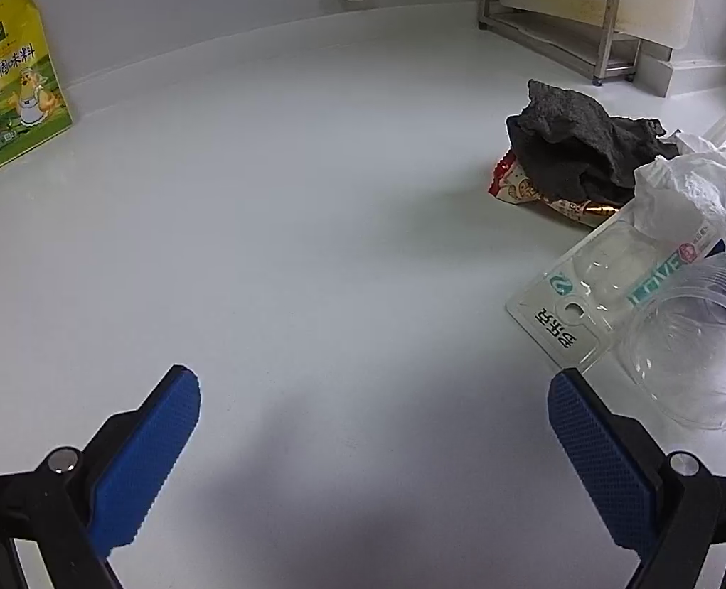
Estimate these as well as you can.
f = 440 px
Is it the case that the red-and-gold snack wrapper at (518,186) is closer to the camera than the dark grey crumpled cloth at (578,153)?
no
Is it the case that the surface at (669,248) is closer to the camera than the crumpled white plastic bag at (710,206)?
no
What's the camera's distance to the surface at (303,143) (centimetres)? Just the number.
31.0
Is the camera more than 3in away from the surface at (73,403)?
yes
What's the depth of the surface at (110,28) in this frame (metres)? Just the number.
0.340
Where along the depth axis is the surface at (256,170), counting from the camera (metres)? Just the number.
0.288
